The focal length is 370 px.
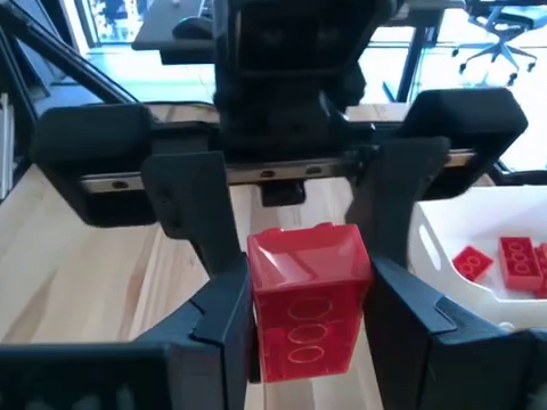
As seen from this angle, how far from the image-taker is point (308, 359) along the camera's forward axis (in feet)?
0.38

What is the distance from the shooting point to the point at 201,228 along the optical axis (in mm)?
143

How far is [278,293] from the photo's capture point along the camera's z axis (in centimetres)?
9.2

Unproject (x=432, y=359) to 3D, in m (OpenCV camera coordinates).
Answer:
(0.026, 0.026, 0.061)

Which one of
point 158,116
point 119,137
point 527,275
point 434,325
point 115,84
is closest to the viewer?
point 434,325

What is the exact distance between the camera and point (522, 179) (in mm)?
546

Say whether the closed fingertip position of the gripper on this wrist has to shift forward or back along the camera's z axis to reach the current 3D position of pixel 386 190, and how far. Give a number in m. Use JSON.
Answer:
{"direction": "forward", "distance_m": 0.035}

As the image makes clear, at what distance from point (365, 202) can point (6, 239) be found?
48.3cm

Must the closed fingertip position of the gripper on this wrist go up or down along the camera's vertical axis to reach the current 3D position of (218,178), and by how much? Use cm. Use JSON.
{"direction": "up", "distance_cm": 2.9}

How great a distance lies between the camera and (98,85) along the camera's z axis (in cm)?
53.2

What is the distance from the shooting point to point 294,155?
14.8 centimetres

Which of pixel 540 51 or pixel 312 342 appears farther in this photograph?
pixel 540 51

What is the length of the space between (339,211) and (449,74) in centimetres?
322.3

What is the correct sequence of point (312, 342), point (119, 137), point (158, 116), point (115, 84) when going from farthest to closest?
1. point (158, 116)
2. point (115, 84)
3. point (119, 137)
4. point (312, 342)

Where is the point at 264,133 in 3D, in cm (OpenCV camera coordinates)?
(-0.3, -2.8, 14.3)

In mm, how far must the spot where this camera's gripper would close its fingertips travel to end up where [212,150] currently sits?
60

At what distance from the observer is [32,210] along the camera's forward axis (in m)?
0.50

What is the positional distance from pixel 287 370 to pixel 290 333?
2.3cm

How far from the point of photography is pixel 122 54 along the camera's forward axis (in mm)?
3240

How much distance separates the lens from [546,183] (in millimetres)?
529

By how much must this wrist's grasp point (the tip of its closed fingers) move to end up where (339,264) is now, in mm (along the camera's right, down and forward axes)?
(7, -4, -15)

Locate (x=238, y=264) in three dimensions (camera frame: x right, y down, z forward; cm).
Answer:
(-0.9, 1.6, 9.6)

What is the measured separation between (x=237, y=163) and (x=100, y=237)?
0.38 metres

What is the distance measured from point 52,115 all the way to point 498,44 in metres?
4.05

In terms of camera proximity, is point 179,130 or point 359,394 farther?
point 359,394

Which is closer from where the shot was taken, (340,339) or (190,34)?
(340,339)

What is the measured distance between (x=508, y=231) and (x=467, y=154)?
14.47 inches
